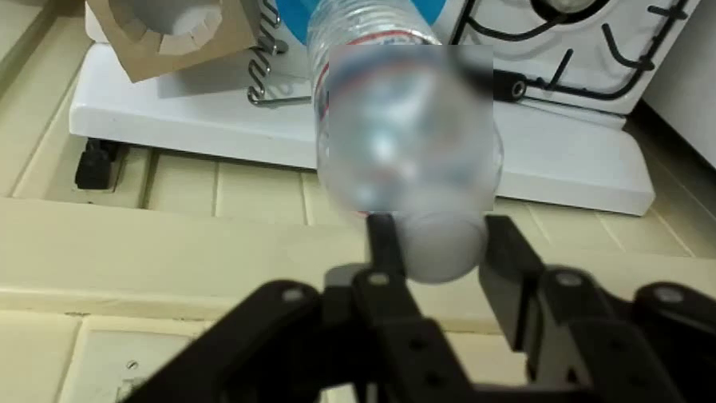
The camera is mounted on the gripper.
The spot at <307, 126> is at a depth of 0.550 m.
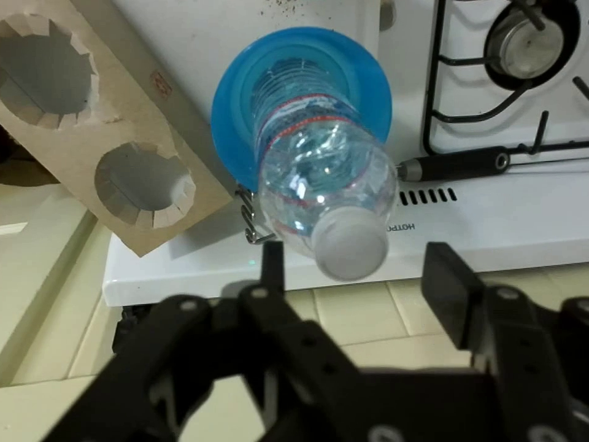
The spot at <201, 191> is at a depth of 0.379 m.
